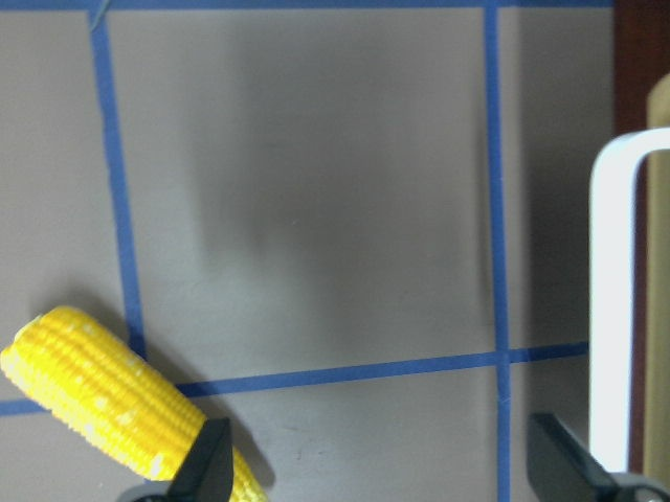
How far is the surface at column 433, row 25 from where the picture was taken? ~0.307m
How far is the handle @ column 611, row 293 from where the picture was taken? ~0.180m
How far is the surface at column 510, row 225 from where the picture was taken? ~0.331m
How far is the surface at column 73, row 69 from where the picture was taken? ~0.279m
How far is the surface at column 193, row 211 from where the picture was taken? ~0.300m
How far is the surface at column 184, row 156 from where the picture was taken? ~0.295m
